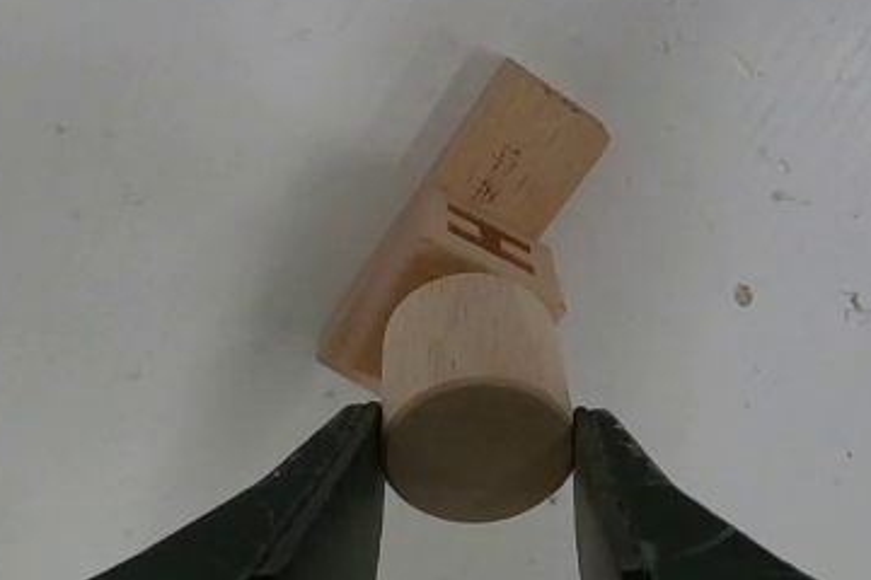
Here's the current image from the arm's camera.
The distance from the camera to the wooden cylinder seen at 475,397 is 5.3 in.
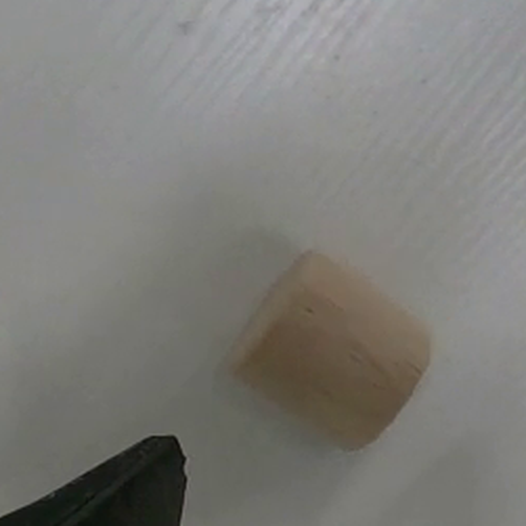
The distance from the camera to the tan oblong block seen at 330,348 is 6.3 in.
